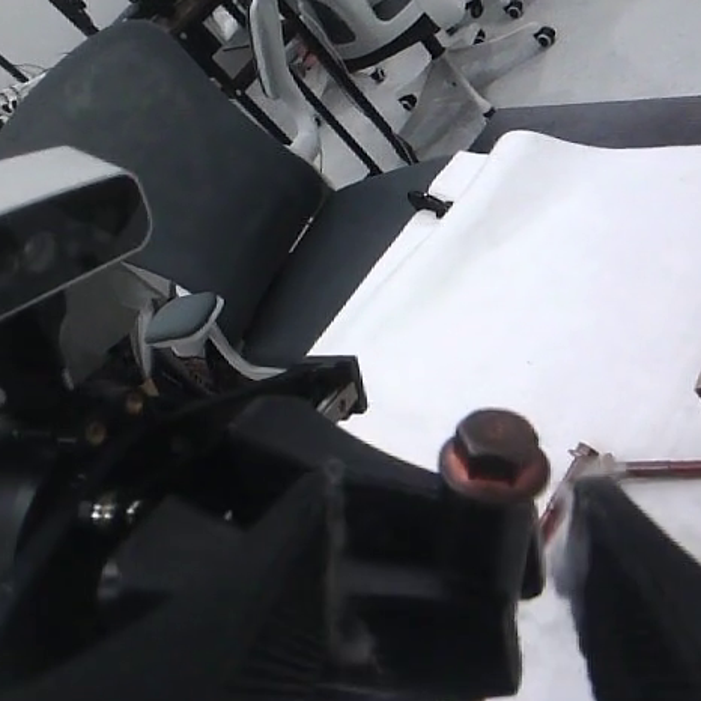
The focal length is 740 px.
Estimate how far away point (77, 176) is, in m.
0.164
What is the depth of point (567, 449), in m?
0.479
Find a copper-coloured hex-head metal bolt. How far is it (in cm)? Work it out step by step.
Location: (495, 462)
Edges: (440, 456), (545, 456)
Apparent span = 545 - 440 = 105 px
Actual span ≈ 1.8 cm
Distance from the camera = focal length × actual span / apparent span = 740 × 1.8 / 105 = 12.7 cm
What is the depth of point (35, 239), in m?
0.157
